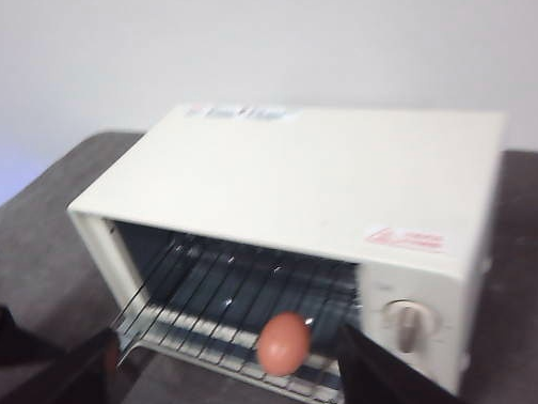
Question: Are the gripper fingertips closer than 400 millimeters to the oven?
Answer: yep

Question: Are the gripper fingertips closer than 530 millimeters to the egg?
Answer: yep

